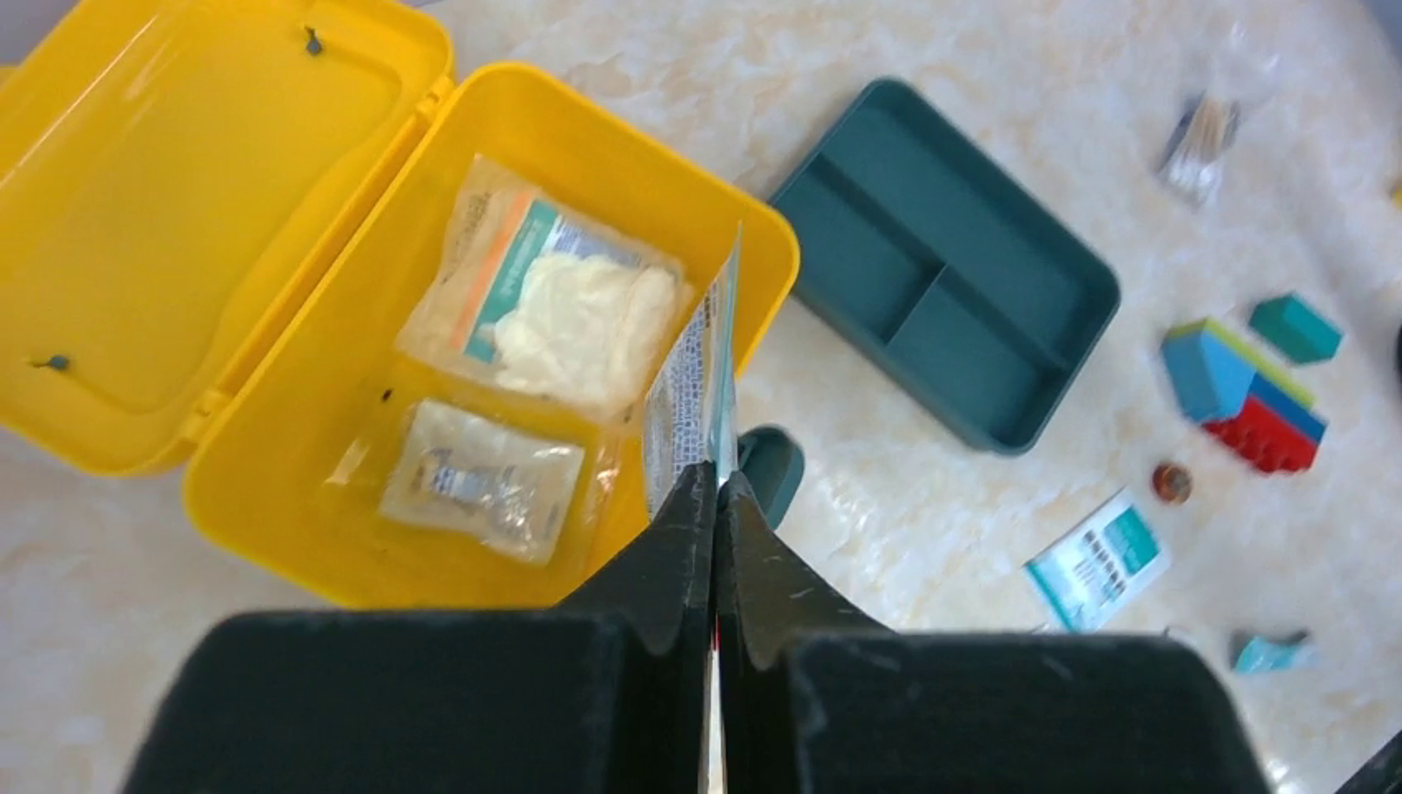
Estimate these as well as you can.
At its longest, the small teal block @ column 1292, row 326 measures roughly 6 centimeters.
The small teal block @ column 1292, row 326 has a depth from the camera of 50 centimeters.
